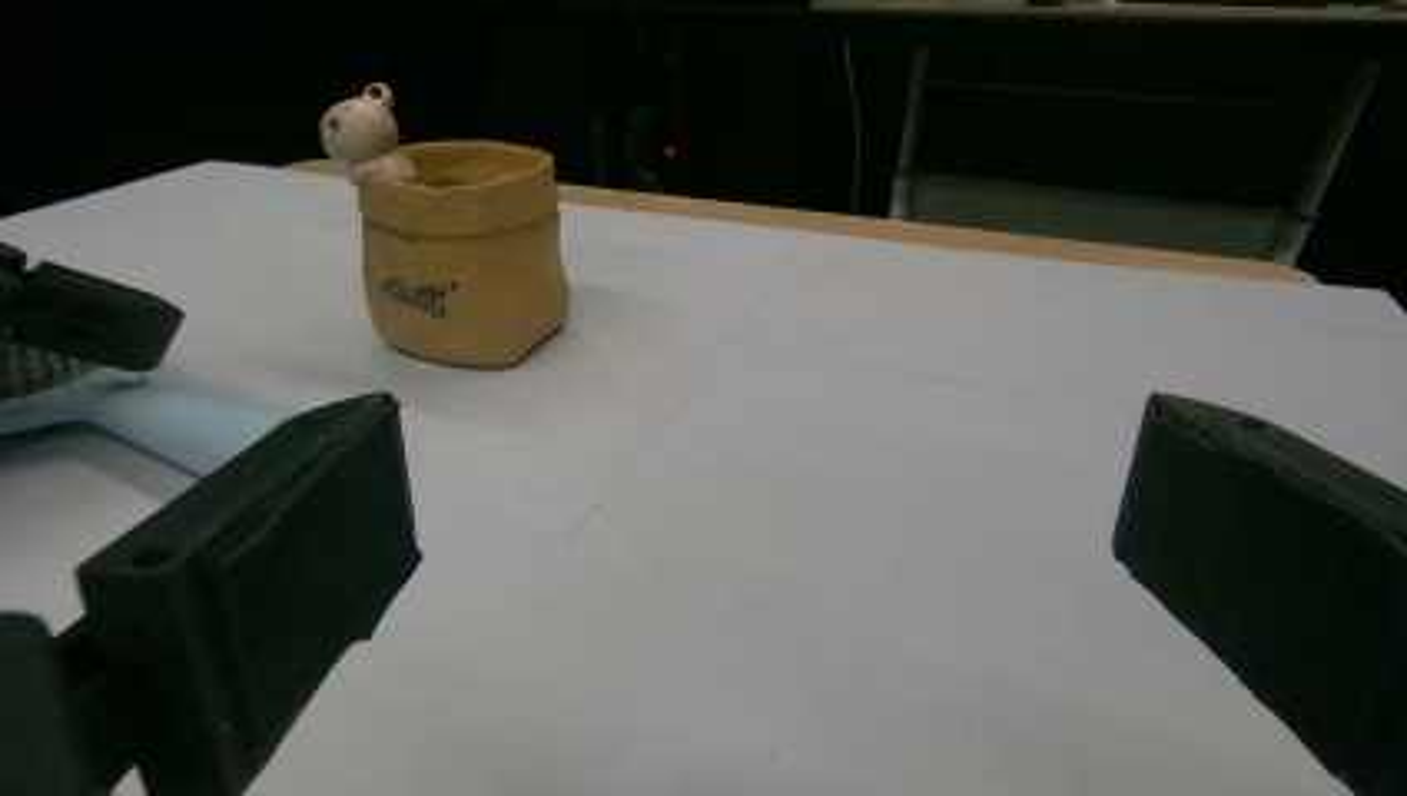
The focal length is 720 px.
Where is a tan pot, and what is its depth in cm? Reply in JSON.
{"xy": [462, 223], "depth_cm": 26.5}
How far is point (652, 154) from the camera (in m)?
2.041
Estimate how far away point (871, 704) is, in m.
0.167
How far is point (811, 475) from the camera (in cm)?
23.9
